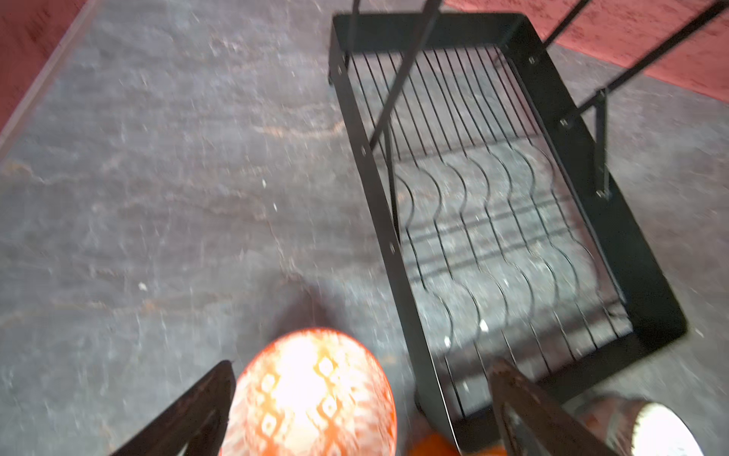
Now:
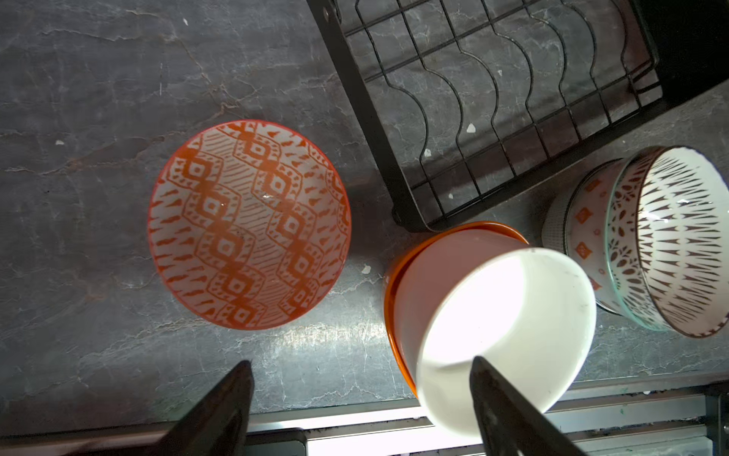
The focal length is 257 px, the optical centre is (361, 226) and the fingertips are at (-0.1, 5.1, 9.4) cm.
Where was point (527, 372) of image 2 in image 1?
out of view
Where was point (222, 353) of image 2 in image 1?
out of view
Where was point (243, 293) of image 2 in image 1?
out of view
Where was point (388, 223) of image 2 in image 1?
[409, 406]
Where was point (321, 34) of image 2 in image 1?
[376, 233]
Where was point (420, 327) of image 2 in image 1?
out of view
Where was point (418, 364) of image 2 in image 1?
out of view
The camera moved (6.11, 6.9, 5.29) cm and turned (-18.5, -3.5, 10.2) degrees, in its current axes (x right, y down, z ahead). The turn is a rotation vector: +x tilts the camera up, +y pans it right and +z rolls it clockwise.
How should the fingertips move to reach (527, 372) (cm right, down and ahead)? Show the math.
Same point in image 1: out of view, so can't triangulate
Estimated depth ≈ 16.7 cm
Right of the camera ≈ 10.9 cm
Down from the camera ≈ 8.9 cm
Offset = (right, down, depth) - fingertips = (10.9, 8.9, 16.7) - (-0.1, 5.1, 9.4) = (11.0, 3.8, 7.3) cm
Would closing now pinch that exact spot? no
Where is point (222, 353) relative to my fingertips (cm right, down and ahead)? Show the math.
Same point in image 1: out of view, so can't triangulate
Estimated depth ≈ 21.8 cm
Right of the camera ≈ -11.8 cm
Down from the camera ≈ 10.1 cm
Offset = (right, down, depth) - fingertips = (-11.8, 10.1, 21.8) - (-0.1, 5.1, 9.4) = (-11.7, 5.0, 12.4) cm
Would closing now pinch that exact spot? no
